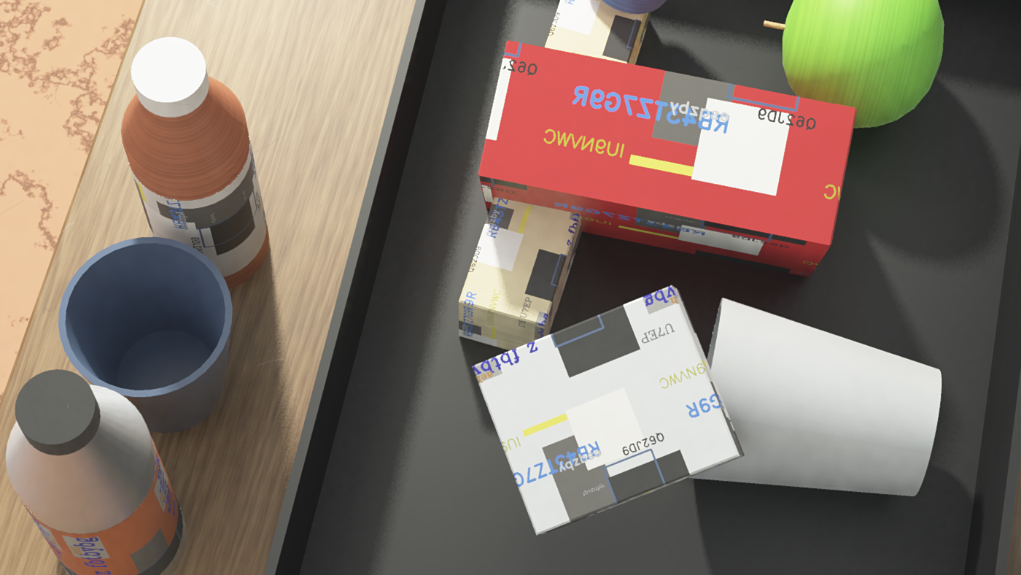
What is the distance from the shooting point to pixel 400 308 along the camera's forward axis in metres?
1.01

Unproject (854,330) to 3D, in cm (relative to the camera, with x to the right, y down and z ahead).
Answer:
(16.2, 2.0, 100.7)

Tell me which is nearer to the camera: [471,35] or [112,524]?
[112,524]

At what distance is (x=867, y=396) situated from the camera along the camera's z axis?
3.004 ft

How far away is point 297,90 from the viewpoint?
105.4 centimetres

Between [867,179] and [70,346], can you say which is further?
[867,179]

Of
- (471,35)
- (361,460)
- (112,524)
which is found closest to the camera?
(112,524)

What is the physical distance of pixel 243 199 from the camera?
3.106 feet

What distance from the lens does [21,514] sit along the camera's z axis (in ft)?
3.17

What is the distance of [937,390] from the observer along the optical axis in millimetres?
923

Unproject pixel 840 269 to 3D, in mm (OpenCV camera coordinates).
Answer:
(157, -9, 1019)

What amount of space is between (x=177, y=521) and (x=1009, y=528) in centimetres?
35.6

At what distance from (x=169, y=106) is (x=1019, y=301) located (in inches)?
15.23

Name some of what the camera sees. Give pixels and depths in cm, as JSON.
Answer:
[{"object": "cup", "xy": [151, 328], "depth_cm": 99.4}]

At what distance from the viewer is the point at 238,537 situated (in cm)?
96.4

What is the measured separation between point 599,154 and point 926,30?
0.564 ft

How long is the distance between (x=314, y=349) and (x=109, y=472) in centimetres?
18.6

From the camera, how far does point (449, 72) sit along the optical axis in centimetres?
105.6
